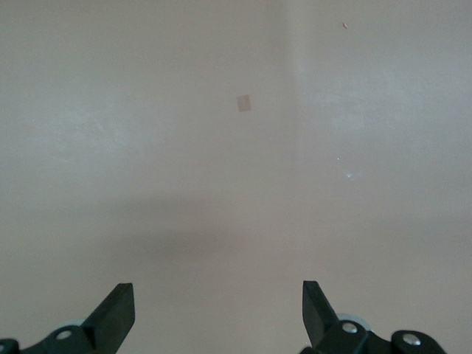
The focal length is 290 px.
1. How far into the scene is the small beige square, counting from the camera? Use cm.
From where the picture was taken, the small beige square is about 54 centimetres away.
